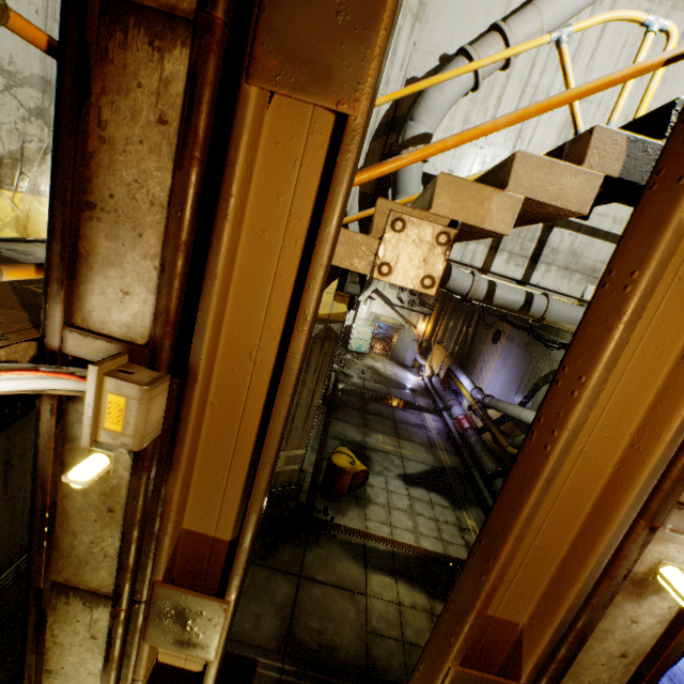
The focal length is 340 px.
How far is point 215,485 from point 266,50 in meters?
2.06

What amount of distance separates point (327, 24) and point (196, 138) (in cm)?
64

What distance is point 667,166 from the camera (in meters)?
1.43

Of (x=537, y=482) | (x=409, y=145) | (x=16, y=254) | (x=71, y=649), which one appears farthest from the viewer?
(x=409, y=145)

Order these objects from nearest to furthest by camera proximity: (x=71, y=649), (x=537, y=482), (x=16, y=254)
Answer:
(x=537, y=482) < (x=71, y=649) < (x=16, y=254)

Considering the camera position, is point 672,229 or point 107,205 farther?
point 107,205

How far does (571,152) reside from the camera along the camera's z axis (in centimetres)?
219

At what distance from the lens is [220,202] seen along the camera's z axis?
4.62ft

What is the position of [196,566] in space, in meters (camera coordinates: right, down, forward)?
(-0.89, 1.38, 2.10)

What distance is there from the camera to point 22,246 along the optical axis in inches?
131

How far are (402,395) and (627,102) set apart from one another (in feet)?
50.7

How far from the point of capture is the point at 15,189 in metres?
3.36

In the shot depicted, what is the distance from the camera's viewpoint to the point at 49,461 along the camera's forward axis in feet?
5.87

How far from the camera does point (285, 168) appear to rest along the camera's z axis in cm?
152

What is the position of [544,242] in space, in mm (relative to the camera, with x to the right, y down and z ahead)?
(4027, -1987, 6801)

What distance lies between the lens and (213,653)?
2.01 m

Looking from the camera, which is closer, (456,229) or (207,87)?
(207,87)

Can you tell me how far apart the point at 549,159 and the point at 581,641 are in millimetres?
2742

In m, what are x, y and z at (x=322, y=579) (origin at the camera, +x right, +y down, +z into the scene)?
(-0.43, 5.21, 7.50)

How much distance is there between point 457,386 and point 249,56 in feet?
65.9

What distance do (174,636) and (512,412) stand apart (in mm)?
12897

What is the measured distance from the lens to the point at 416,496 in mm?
11211

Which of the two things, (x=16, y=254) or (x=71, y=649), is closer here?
(x=71, y=649)
